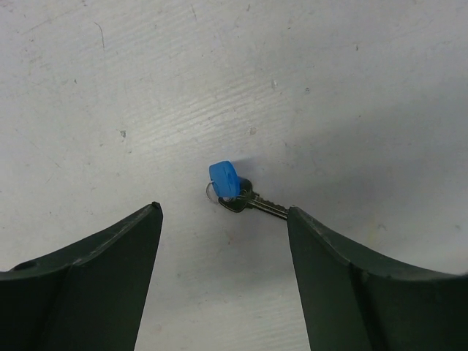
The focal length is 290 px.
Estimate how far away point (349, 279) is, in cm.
6.8
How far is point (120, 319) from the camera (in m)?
0.10
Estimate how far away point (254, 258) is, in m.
0.21
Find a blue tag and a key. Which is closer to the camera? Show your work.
Blue tag: at (223, 175), depth ≈ 17.4 cm
Key: at (249, 199), depth ≈ 20.2 cm
Compare the depths: 17.4 < 20.2
Answer: blue tag
